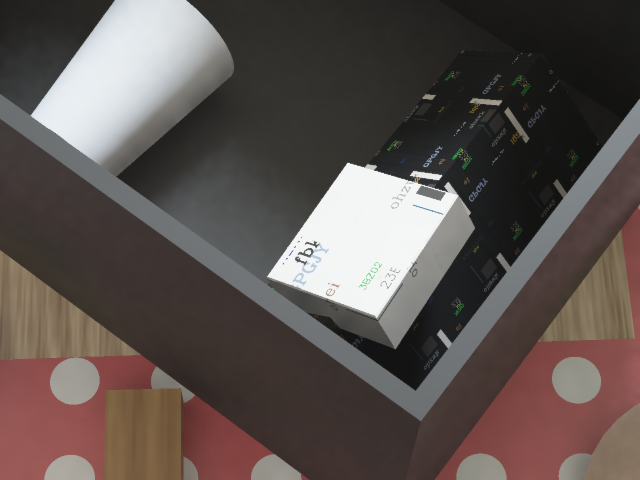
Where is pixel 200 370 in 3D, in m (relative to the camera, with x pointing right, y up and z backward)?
(-0.063, -0.069, -0.853)

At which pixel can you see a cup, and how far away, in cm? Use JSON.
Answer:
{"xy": [135, 80], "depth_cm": 90.0}

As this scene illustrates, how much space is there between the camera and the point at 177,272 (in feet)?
2.41

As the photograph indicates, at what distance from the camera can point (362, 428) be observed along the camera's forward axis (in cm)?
74.0

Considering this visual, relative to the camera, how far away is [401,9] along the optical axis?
100.4 cm

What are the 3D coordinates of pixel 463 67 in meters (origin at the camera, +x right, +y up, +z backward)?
(0.081, 0.098, -0.918)

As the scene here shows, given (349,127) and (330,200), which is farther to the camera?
(349,127)

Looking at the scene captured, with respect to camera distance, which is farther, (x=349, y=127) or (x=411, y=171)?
(x=349, y=127)

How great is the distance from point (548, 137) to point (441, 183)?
0.08 m

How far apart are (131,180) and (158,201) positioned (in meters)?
0.02

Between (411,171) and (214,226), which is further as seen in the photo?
(214,226)

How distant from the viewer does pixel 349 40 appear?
3.263 feet

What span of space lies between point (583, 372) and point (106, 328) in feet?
0.89

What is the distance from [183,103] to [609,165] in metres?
0.29

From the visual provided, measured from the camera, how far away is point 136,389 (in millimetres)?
883

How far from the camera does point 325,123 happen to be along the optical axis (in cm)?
97.2

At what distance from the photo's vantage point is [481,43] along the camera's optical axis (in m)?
0.99

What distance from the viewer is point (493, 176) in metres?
0.87
